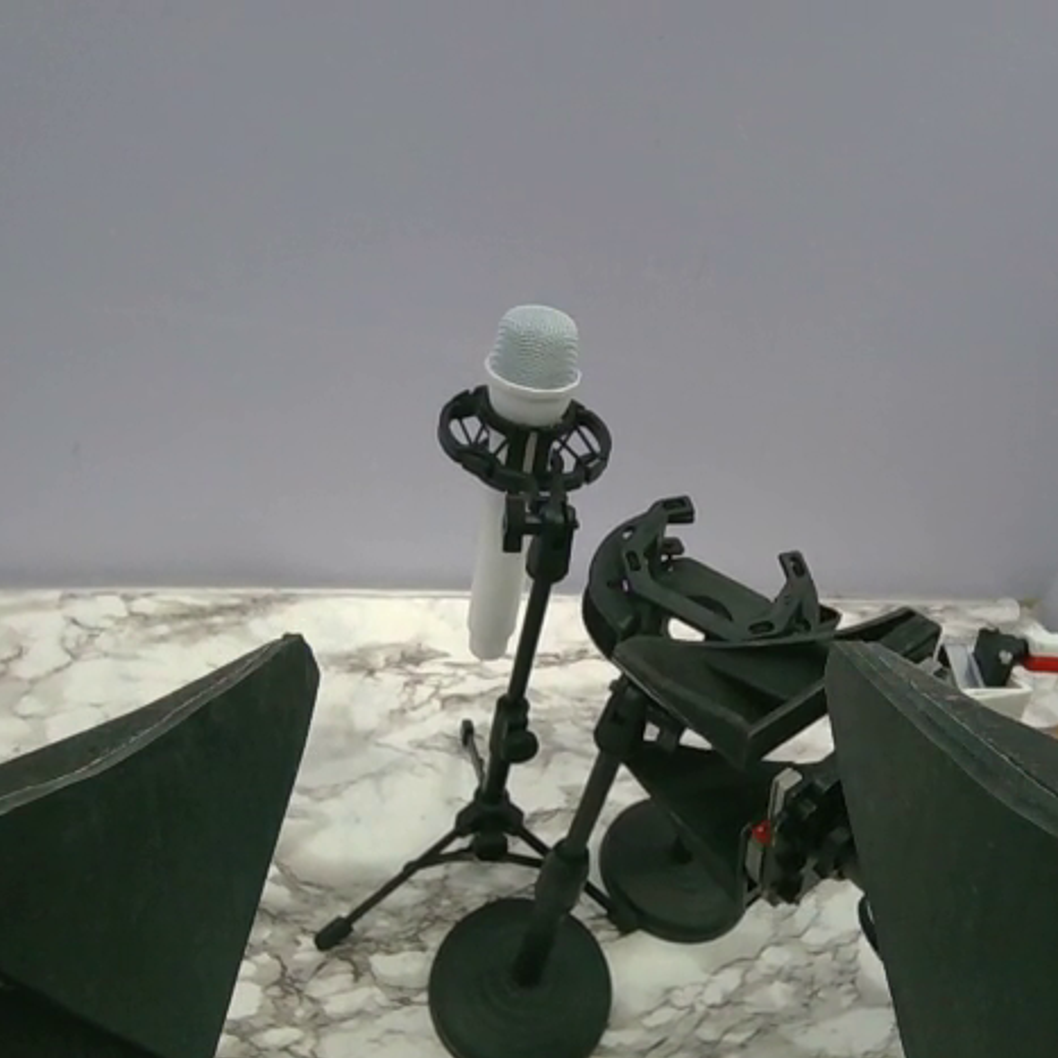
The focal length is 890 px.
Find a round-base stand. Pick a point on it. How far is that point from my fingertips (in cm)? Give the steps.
Where the fingertips would meet: pixel (575, 667), depth ≈ 14.9 cm
Round-base stand: pixel (524, 1036), depth ≈ 49.9 cm
Ahead = object depth - fingertip depth = 49.9 - 14.9 = 35.0 cm
Right of the fingertips ≈ -4.4 cm
Down from the fingertips ≈ 25.4 cm
Total distance = √(ahead² + right² + down²) = √(35.0² + (-4.4)² + 25.4²) = 43.5 cm
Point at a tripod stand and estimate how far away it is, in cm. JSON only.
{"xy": [565, 454], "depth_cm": 51.3}
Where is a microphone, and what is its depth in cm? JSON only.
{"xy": [533, 374], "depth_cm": 44.5}
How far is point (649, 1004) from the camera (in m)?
0.55
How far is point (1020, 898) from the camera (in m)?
0.08
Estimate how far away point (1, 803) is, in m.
0.08
